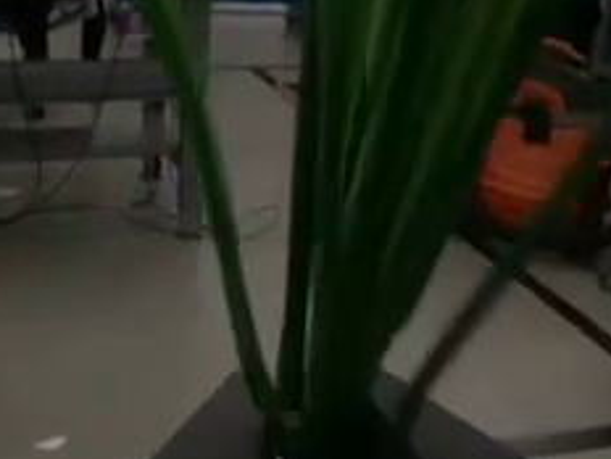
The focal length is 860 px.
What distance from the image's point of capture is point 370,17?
0.088 meters

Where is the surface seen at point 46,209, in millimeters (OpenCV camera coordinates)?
(-878, -66, 2825)

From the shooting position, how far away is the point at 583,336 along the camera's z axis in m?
2.398

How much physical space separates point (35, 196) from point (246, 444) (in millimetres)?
3003

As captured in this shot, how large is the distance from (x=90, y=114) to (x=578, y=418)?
1.804 meters

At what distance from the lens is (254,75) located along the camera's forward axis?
4737 millimetres

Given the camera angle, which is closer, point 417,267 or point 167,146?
point 417,267

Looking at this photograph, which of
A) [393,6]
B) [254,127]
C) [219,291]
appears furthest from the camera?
[254,127]

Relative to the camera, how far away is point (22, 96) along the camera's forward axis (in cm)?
241.0

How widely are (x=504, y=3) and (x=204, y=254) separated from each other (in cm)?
256.9

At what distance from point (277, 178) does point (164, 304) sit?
1067 millimetres

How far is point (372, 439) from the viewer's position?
9.4 centimetres

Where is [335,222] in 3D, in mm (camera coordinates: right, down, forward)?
(3, -1, 93)

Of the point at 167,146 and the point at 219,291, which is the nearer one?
the point at 219,291

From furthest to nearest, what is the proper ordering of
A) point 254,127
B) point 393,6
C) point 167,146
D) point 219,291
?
point 254,127
point 167,146
point 219,291
point 393,6

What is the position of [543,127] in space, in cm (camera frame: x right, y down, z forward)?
(75.1, -32.0, 278.6)

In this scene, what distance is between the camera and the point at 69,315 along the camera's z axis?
220.2 cm

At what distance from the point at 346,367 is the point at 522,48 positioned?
3.9 cm

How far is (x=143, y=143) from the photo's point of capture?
2.717m

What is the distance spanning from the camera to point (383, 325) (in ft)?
0.313

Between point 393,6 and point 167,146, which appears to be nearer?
point 393,6

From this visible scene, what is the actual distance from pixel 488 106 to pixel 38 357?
6.710 feet

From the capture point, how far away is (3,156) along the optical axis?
8.494ft
